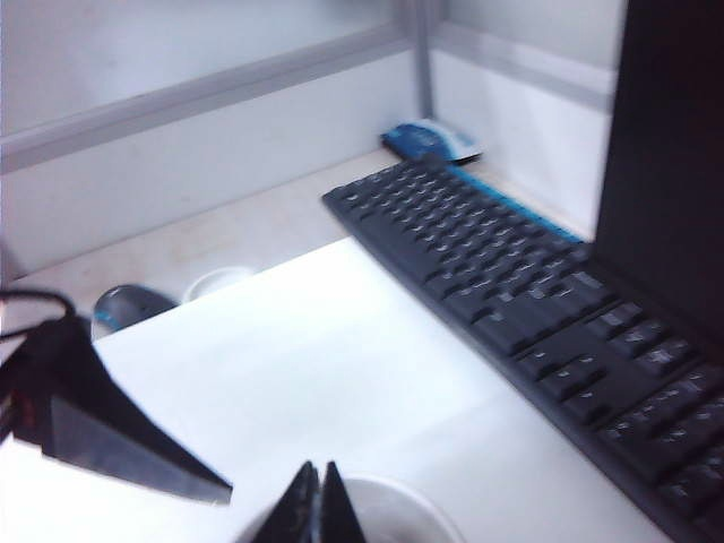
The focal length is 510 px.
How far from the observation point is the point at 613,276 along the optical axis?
0.933 feet

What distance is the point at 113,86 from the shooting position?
0.591 meters

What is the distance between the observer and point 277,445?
33.7 centimetres

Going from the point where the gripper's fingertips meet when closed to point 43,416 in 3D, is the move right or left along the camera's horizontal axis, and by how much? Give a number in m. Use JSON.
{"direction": "left", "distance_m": 0.105}

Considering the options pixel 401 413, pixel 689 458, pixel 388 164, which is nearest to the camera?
pixel 689 458

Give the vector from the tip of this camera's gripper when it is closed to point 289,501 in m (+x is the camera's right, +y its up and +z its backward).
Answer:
(-0.004, 0.000, 0.013)

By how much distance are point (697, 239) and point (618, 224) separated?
0.150 ft

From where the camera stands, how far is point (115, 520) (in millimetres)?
313

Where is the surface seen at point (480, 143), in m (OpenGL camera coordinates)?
(0.147, 0.166, -0.676)

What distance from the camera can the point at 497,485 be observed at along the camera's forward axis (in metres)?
0.294

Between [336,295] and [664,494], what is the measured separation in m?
0.273

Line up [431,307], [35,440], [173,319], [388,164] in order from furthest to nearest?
[388,164]
[173,319]
[431,307]
[35,440]

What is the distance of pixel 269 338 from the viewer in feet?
1.362

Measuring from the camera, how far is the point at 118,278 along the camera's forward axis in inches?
23.59

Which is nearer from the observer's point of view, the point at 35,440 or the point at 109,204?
the point at 35,440

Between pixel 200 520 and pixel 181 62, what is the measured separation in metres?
0.511

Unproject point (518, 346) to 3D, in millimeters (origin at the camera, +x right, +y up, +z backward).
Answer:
(99, -50, -338)

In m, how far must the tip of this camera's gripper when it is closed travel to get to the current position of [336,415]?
0.259

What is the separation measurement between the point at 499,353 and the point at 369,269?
162 millimetres

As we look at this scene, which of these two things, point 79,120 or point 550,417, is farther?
point 79,120

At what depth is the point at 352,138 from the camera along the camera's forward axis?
731 mm

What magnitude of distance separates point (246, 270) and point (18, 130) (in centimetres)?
29.6

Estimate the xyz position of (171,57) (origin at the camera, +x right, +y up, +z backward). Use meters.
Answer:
(-0.229, 0.248, -0.602)

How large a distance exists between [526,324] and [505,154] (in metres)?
0.341

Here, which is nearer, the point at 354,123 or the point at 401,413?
the point at 401,413

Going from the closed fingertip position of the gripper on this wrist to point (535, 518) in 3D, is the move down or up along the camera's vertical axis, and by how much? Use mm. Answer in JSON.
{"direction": "down", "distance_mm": 96}

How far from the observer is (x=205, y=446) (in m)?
0.344
